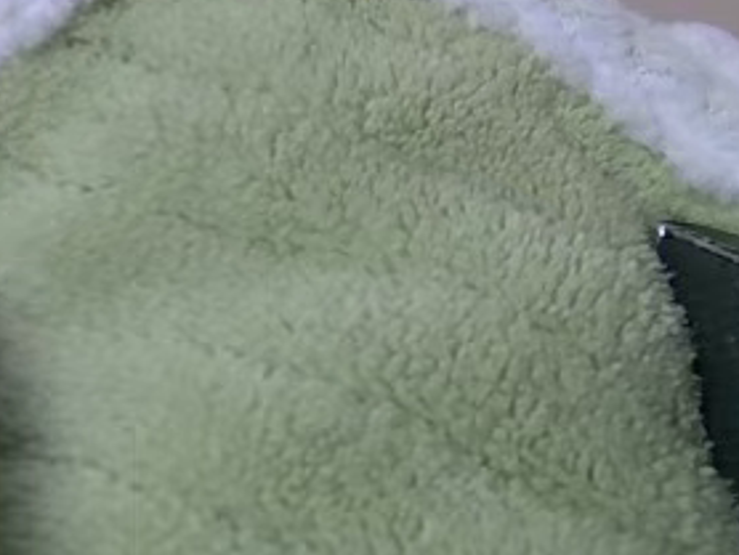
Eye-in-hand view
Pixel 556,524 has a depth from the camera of 8.3 cm.
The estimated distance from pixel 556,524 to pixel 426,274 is 2.3 cm.
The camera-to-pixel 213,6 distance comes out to 10.6 cm.
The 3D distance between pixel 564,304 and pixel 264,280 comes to 2.6 cm.
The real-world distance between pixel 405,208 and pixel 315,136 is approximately 1.1 cm.
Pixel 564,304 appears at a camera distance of 9.4 cm.
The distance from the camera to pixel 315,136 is 9.9 cm.
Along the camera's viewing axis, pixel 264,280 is 9.1 cm out.
